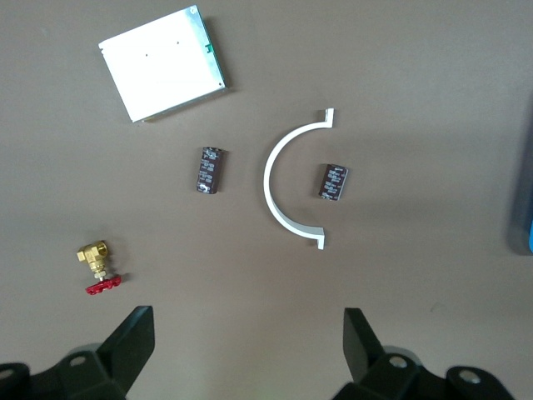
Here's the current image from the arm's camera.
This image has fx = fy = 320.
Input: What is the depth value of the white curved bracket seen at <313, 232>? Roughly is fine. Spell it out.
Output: forty-seven centimetres
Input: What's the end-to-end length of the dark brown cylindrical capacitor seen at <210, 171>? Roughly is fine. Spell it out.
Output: six centimetres
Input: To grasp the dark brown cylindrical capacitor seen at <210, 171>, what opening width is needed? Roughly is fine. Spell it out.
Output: three centimetres
